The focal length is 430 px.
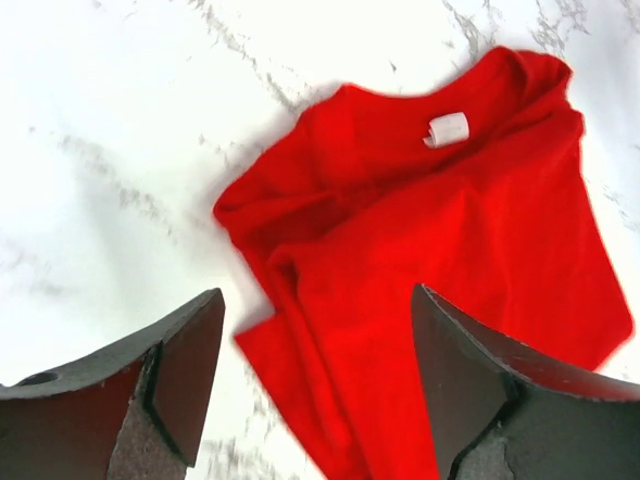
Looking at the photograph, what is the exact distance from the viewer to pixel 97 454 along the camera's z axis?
66 millimetres

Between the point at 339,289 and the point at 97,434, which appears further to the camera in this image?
the point at 339,289

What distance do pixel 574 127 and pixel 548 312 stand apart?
131mm

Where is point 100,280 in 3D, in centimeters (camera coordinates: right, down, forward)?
(-10.6, 2.0, 20.5)

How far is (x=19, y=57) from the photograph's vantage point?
0.627ft

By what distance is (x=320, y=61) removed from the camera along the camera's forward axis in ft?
0.820

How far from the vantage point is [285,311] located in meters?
0.226

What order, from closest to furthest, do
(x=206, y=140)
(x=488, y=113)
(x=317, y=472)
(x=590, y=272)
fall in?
1. (x=206, y=140)
2. (x=317, y=472)
3. (x=488, y=113)
4. (x=590, y=272)

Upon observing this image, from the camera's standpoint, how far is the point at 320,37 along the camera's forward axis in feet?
0.820

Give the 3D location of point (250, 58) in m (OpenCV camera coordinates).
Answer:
(-0.038, -0.100, 0.234)

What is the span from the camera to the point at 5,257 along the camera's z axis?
190 mm

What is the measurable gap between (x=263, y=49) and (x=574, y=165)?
0.234m

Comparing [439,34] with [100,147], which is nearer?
[100,147]

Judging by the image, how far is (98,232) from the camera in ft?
0.670

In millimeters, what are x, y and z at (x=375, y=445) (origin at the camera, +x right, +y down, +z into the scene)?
(31, 114, 233)

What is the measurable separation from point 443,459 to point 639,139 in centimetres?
38.5

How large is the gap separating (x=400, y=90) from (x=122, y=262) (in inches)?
7.60

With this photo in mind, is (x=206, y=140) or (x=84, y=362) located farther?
(x=206, y=140)

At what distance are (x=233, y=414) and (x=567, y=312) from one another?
251mm

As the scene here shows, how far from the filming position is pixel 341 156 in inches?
9.72

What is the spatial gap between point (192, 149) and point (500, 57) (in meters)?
0.219

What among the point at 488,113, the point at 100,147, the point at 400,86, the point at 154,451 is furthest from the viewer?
the point at 488,113

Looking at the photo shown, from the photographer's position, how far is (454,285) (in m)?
0.254
